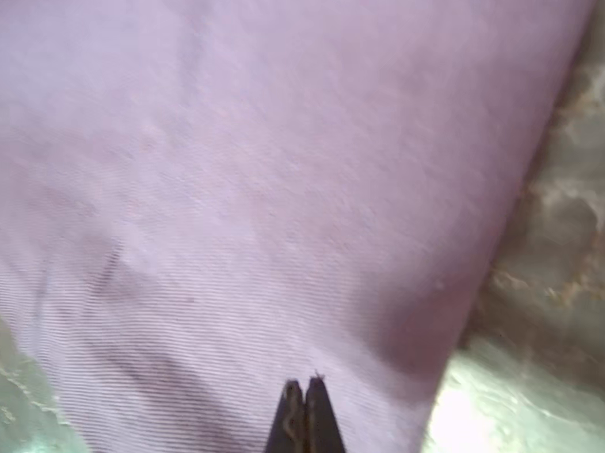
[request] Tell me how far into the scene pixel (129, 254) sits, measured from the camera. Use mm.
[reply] 156 mm
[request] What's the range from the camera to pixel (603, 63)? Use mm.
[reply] 99 mm
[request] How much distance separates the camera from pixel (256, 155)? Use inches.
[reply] 4.7 in
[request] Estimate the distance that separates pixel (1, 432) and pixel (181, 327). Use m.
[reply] 0.235 m
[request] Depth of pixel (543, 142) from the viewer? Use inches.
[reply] 4.2 in
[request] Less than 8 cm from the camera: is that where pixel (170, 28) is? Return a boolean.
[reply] false
